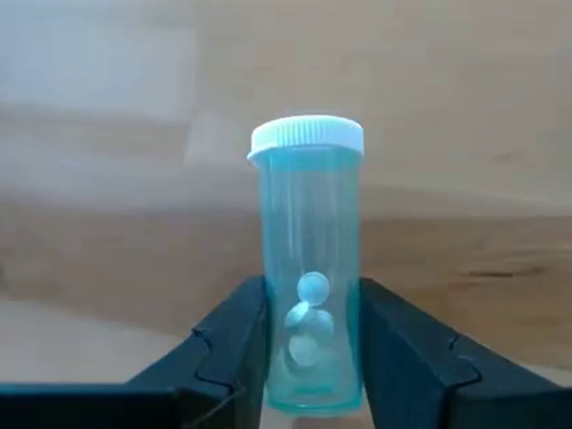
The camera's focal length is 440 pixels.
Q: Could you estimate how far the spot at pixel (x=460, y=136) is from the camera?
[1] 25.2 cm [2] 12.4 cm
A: [2]
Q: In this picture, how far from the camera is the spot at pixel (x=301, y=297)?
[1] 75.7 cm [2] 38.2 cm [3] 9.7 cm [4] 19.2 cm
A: [3]
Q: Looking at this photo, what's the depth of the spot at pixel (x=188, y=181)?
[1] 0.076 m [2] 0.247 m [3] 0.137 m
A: [3]
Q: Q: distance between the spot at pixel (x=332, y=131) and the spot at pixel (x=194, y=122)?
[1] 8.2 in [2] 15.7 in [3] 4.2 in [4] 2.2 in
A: [4]
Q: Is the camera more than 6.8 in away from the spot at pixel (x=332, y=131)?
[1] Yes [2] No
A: [2]
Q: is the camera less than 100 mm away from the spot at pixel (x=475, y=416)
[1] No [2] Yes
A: [2]
